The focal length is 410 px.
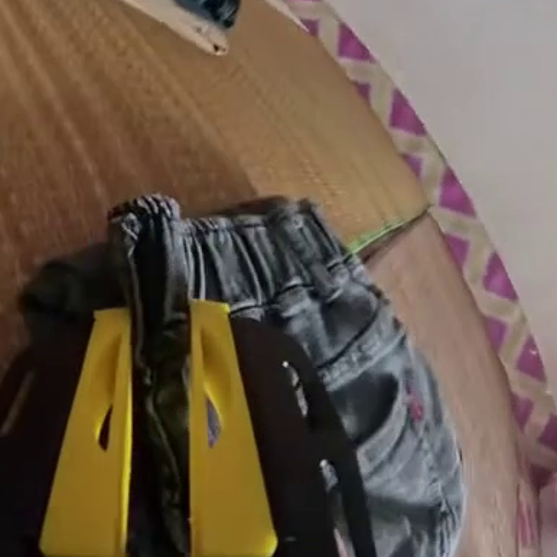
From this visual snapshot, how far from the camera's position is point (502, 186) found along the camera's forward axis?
217.0 cm

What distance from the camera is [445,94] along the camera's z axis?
2.177m

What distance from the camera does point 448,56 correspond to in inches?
83.07

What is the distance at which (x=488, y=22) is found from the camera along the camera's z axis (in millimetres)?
1960

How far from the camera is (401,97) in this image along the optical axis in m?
2.264

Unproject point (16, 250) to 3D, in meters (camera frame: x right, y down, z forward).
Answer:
(-0.214, -0.027, 0.293)

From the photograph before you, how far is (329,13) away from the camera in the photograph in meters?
2.284

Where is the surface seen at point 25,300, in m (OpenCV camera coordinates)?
(-0.195, 0.016, 0.278)

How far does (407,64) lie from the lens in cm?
220.7

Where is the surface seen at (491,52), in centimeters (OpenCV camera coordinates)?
(124.0, -122.5, 200.7)

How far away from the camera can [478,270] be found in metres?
2.313

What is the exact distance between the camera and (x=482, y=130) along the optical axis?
214.5 cm
